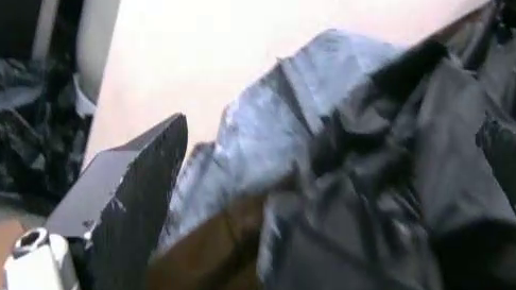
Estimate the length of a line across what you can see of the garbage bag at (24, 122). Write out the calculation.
True span ≈ 33.7 cm
Edges: (24, 63), (24, 208)
Span in pixels = 208 - 63 = 145 px
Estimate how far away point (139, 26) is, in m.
0.59
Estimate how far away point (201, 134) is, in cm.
51.1
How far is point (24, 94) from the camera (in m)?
0.85
